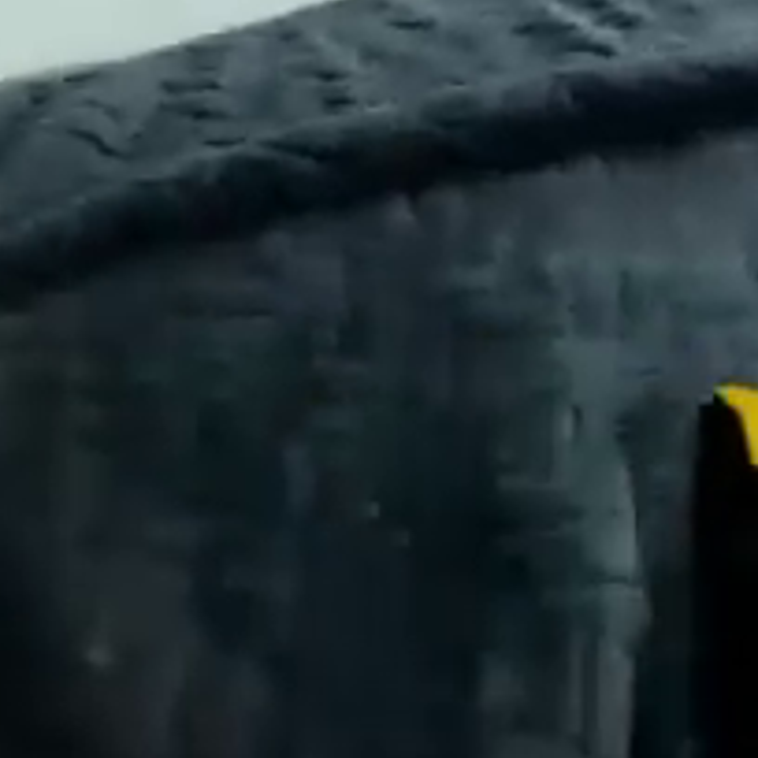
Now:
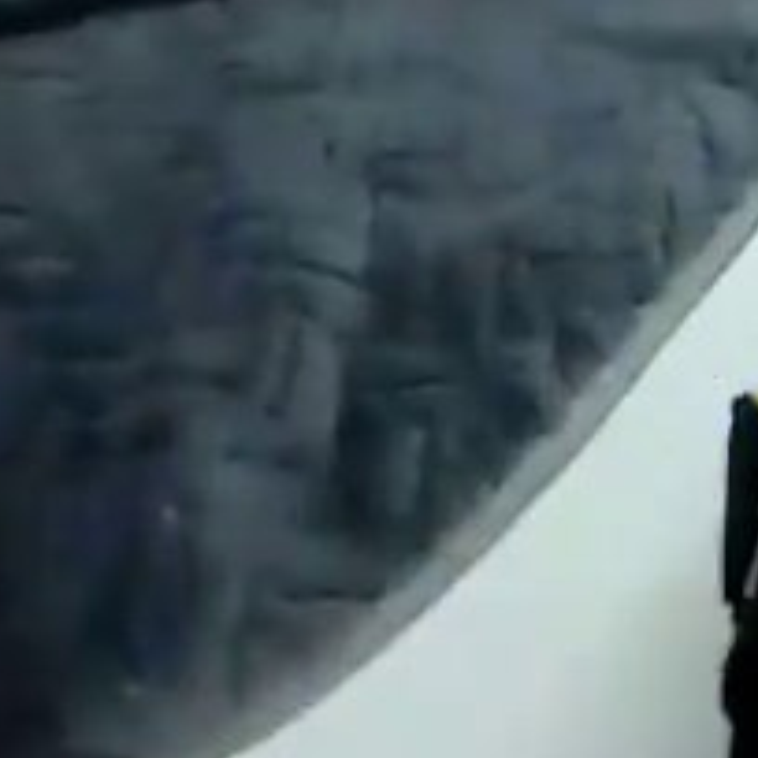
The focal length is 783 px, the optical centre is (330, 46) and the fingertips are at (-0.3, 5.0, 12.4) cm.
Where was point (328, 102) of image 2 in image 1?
[565, 347]
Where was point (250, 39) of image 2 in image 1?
[461, 259]
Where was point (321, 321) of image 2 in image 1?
[610, 637]
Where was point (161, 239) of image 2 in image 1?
[423, 551]
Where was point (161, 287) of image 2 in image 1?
[434, 615]
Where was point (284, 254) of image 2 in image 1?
[576, 570]
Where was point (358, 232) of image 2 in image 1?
[627, 521]
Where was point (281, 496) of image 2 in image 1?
out of view
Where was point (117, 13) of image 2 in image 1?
[297, 220]
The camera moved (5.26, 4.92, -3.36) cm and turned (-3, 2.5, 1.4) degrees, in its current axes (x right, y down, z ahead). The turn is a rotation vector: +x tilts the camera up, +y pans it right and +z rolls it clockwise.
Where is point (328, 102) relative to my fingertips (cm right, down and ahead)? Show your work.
Same point in image 1: (565, 347)
Lens distortion: too large to triangulate
Depth ~ 21.8 cm
Right of the camera = (x - centre x) * depth / focal length = (328 - 330) * 21.8 / 783 = -0.1 cm
Down from the camera = (y - centre y) * depth / focal length = (102 - 46) * 21.8 / 783 = 1.6 cm
From the fingertips = (right, down, depth) - fingertips = (-0.1, 1.6, 21.8) - (-0.3, 5.0, 12.4) = (0.2, -3.4, 9.4) cm
Between the fingers? no
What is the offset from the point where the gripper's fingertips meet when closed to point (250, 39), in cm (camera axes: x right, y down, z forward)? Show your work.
Same point in image 1: (461, 259)
Lens distortion: small
With the camera's turn undone = (461, 259) rotated by (3, -2.5, -1.4) degrees = (429, 212)
Disparity in x = 429 - 250 = 179 px
Pixels from centre = 429 - 330 = 99 px
Depth = (focal length * move right - pixels from centre * move ahead) / disparity = (783 * 5.26 - 99 * (-3.36)) / 179 = (4118.58 - (-332.64)) / 179 = 4451.22 / 179 = 24.9 cm
Right of the camera = (x - centre x) * depth / focal length = (250 - 330) * 24.9 / 783 = -2.5 cm
Down from the camera = (y - centre y) * depth / focal length = (39 - 46) * 24.9 / 783 = -0.2 cm
From the fingertips = (right, down, depth) - fingertips = (-2.5, -0.2, 24.9) - (-0.3, 5.0, 12.4) = (-2.2, -5.2, 12.5) cm
Between the fingers? no
